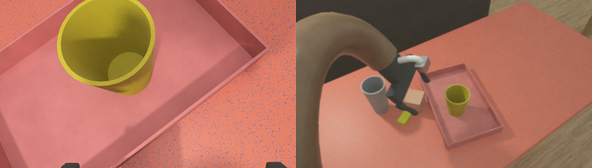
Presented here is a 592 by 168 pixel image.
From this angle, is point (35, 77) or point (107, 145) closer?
point (107, 145)

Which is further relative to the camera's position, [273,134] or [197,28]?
[197,28]

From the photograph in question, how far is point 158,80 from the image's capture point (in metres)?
0.22

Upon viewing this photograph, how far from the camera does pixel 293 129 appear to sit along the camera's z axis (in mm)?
195

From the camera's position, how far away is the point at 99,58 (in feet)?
0.68

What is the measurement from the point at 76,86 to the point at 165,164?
0.12m

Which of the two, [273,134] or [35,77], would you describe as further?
[35,77]

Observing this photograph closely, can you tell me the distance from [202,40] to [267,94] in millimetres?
84

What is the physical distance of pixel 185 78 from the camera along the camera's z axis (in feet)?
0.71

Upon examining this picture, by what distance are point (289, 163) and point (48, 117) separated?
238 mm

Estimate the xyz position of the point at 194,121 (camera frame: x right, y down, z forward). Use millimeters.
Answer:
(46, 37, 207)

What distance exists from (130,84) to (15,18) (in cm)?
20.9

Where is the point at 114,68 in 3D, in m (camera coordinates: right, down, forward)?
(-0.035, -0.016, 0.225)

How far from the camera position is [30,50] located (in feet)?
0.80

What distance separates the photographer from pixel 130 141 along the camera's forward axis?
0.21m

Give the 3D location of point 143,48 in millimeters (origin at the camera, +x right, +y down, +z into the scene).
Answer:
(-5, -34, 206)

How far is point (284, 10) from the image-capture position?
226 mm

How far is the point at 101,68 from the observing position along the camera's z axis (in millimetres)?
211

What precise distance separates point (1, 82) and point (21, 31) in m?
0.07

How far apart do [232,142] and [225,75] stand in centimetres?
6.5

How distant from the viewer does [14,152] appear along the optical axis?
21.9 centimetres
